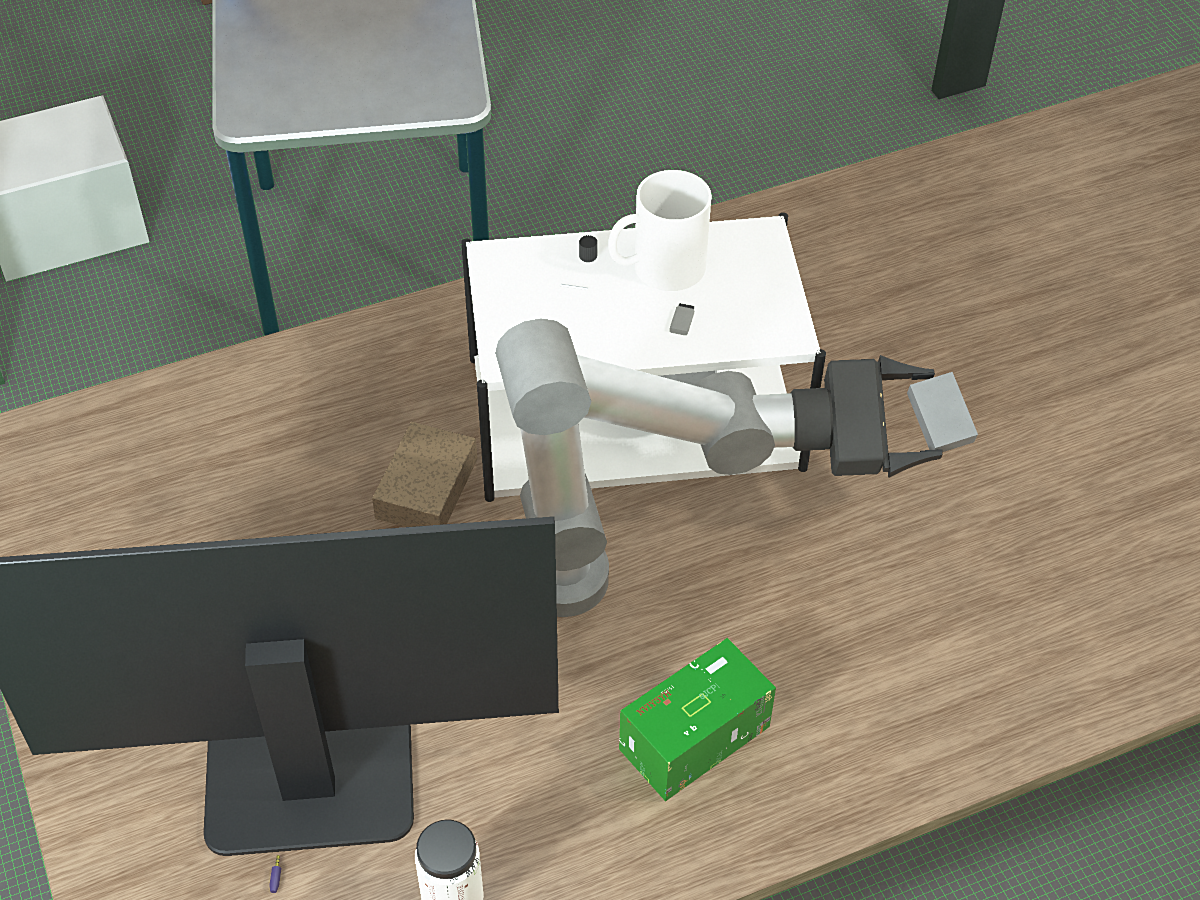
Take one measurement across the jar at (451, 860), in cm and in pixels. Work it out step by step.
Real span: about 6.1 cm
Opposite edges: (416, 864), (479, 858)
Span in pixels = sqrt((479 - 416)^2 + (864 - 858)^2) = 63 px
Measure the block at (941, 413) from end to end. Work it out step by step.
Real span: about 8.3 cm
Opposite edges: (928, 379), (955, 447)
Span in pixels = sqrt((955 - 928)^2 + (447 - 379)^2) = 73 px
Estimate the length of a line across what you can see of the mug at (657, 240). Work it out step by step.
Real span: about 13.5 cm
Opposite edges: (654, 287), (663, 171)
Span in pixels = sqrt((663 - 654)^2 + (287 - 171)^2) = 116 px
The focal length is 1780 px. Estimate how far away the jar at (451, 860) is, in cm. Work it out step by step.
Distance from the camera = focal length * real span / span in pixels = 1780 * 6.1 / 63 = 172.3 cm
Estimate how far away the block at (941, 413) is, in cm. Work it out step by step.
Distance from the camera = focal length * real span / span in pixels = 1780 * 8.3 / 73 = 202.4 cm
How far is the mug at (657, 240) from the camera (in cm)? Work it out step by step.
Distance from the camera = focal length * real span / span in pixels = 1780 * 13.5 / 116 = 207.2 cm
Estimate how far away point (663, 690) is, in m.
1.89
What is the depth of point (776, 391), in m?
2.25
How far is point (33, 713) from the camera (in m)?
1.75
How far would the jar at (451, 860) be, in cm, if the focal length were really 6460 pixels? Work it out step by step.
Distance from the camera = focal length * real span / span in pixels = 6460 * 6.1 / 63 = 625.5 cm
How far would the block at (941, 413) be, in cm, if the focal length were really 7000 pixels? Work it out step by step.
Distance from the camera = focal length * real span / span in pixels = 7000 * 8.3 / 73 = 795.9 cm
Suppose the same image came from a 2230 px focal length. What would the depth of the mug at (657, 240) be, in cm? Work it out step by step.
Distance from the camera = focal length * real span / span in pixels = 2230 * 13.5 / 116 = 259.5 cm
